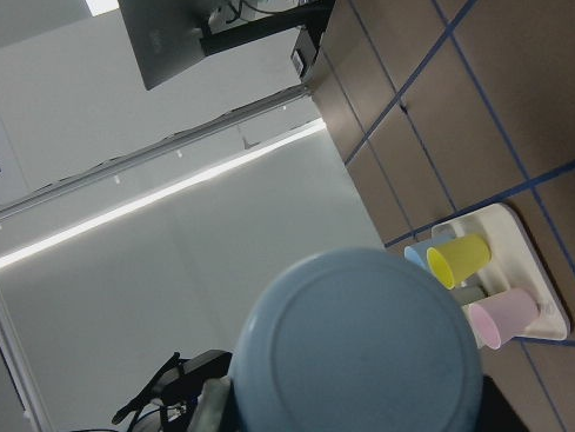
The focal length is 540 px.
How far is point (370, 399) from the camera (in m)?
0.130
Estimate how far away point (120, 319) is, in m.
2.466
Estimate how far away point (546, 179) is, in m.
0.704
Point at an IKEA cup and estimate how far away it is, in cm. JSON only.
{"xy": [454, 259], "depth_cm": 90.1}
